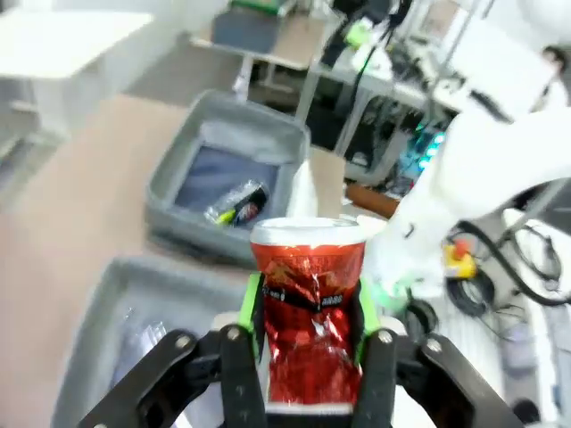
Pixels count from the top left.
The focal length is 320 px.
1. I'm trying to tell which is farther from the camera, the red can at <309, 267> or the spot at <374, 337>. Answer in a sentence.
The red can at <309, 267> is further.
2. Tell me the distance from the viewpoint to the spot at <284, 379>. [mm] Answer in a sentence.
I'd say 131 mm.
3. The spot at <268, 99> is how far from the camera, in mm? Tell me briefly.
2184 mm, roughly.
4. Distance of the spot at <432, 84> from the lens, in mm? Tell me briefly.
Depth: 1337 mm.
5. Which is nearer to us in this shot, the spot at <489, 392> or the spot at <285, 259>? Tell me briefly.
the spot at <489, 392>
